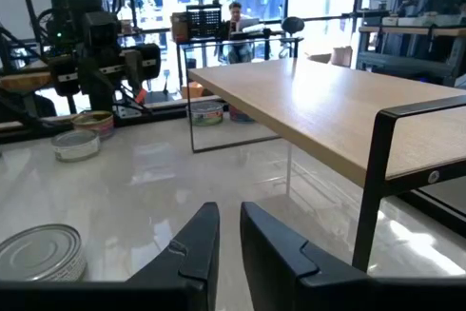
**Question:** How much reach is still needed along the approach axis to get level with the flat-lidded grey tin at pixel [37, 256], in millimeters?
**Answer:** 141

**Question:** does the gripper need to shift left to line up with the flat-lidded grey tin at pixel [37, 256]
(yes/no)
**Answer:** yes

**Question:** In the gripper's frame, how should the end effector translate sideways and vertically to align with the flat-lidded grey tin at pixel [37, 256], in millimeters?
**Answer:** left 168 and down 120

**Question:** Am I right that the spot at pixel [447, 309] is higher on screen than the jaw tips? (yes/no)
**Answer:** no

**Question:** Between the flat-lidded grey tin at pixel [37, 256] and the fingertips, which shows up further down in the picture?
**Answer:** the flat-lidded grey tin at pixel [37, 256]

